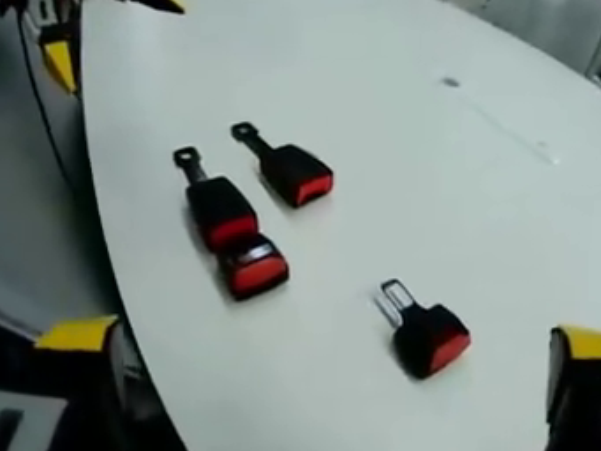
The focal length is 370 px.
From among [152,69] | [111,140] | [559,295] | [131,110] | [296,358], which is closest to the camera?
[296,358]

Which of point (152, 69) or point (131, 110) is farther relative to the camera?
point (152, 69)

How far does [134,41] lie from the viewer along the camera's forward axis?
25.05 inches

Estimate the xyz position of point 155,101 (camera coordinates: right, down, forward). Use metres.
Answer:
(-0.212, -0.173, 0.490)

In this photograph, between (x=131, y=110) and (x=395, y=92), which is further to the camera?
(x=395, y=92)

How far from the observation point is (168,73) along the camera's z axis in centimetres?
55.2

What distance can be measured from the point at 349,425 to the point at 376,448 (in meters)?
0.03

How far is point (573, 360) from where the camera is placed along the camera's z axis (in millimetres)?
72

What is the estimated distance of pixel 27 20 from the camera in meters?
0.24

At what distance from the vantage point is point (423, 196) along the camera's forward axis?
0.41m

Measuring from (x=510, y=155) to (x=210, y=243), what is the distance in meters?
0.43

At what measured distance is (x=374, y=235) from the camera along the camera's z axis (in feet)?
1.19

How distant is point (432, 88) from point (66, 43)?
0.56m

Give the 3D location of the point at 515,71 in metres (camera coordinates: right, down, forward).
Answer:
(0.510, -0.349, 0.718)

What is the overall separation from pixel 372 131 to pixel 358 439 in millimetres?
380

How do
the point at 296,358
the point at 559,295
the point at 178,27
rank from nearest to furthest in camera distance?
the point at 296,358, the point at 559,295, the point at 178,27

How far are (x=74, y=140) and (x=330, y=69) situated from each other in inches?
16.91

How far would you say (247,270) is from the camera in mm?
291

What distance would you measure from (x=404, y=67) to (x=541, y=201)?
37.0 cm

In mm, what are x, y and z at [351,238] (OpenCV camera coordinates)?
(49, 13, 358)

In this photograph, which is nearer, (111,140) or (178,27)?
(111,140)

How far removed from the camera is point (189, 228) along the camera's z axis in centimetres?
34.9

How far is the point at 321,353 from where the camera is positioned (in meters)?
0.28
